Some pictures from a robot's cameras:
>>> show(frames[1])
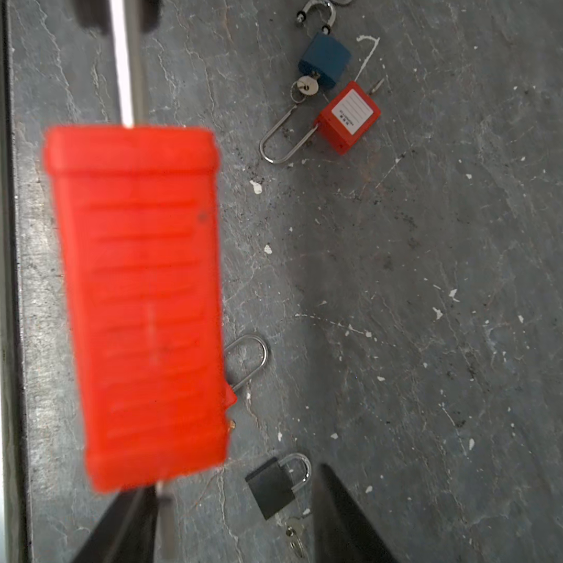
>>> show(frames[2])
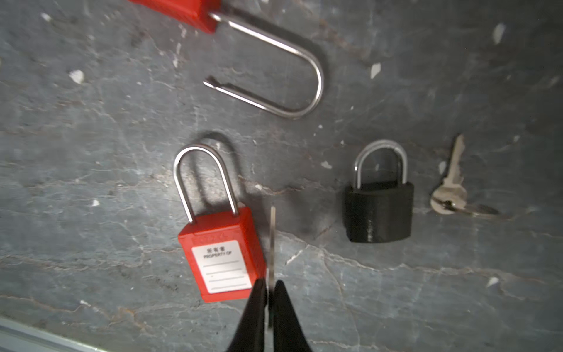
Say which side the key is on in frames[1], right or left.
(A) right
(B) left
(B)
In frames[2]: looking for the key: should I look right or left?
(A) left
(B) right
(B)
